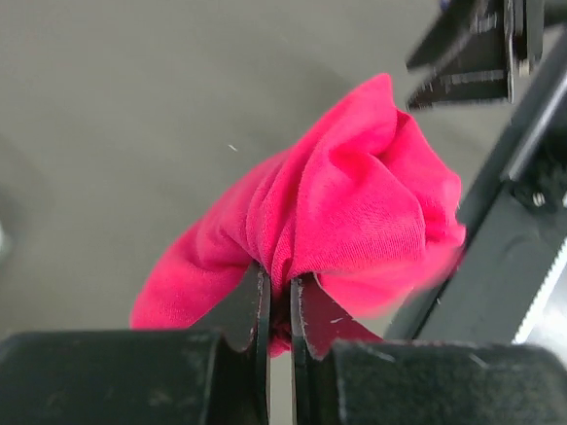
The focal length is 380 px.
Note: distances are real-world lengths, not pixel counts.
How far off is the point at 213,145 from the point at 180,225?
0.113m

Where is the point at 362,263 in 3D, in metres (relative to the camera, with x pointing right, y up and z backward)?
(0.025, -0.016, -0.118)

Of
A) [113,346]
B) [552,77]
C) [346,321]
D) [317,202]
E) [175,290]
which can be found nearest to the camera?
[113,346]

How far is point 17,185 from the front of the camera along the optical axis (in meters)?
0.471

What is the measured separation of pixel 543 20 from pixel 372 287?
0.830 ft

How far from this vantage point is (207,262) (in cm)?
15.2

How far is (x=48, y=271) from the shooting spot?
1.520 ft

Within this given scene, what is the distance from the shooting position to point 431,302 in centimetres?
51.3

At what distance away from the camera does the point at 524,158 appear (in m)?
0.541

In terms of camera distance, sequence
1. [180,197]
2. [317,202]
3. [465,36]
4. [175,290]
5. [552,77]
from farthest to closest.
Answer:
1. [552,77]
2. [180,197]
3. [465,36]
4. [175,290]
5. [317,202]

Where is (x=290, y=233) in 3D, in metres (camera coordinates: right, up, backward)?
(0.002, -0.007, -0.120)

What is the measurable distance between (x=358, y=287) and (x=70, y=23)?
1.818 feet

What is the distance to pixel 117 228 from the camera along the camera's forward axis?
478 millimetres

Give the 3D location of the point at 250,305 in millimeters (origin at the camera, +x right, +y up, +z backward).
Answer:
(-8, -23, -92)

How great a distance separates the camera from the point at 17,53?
19.26 inches

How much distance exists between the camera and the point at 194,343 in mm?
34

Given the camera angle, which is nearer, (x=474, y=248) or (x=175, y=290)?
(x=175, y=290)

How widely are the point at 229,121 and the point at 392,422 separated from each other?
1.654 feet

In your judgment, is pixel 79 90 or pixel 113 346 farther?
pixel 79 90

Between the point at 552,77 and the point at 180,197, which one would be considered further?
the point at 552,77

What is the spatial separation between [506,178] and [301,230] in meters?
0.527

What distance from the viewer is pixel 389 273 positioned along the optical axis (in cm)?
13.1

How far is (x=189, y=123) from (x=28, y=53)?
0.229 meters
